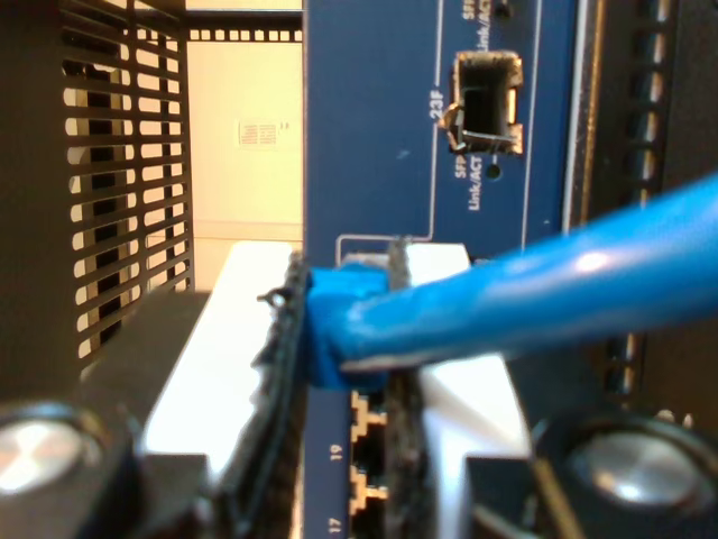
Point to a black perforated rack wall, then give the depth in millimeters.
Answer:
(125, 168), 395 millimeters

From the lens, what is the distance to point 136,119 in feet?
1.346

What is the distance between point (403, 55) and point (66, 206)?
26.9cm

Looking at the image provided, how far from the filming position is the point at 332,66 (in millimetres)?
111

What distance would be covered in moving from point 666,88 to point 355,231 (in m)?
0.052

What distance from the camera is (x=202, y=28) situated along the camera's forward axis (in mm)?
696

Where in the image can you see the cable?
[527,297]

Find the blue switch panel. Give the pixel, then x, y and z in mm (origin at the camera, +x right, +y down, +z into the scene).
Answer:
[370,135], at (1, -22, 113)

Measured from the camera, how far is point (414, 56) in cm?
11.0

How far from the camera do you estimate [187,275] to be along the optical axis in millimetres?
519

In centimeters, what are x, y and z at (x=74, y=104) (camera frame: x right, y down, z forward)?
(-14.3, -7.9, 33.7)

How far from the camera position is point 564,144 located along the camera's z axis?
0.111 meters

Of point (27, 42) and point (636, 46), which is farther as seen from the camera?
point (27, 42)

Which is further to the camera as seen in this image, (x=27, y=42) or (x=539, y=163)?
(x=27, y=42)

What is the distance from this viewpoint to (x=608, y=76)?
0.100m

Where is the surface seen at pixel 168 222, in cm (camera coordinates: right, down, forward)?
(-13.7, -3.0, 47.4)

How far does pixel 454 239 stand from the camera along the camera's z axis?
11.6cm

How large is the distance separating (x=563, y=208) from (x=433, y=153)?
0.076 ft

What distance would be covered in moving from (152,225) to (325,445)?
349mm

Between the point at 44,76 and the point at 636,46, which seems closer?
the point at 636,46
